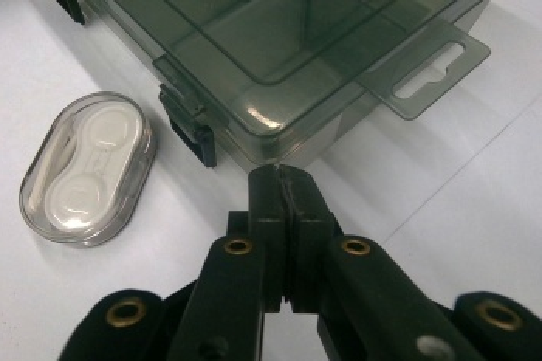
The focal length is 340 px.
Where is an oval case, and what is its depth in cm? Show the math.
Pixel: (87, 166)
Opposite edges: (56, 240), (127, 97)
Span in the image = sqrt((127 - 56)^2 + (240 - 97)^2) = 160 px
Physical span: about 6.2 cm
Depth = focal length * physical span / span in the image = 340 * 6.2 / 160 = 13.2 cm
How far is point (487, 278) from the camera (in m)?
0.12
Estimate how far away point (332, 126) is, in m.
0.12
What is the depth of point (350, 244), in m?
0.07
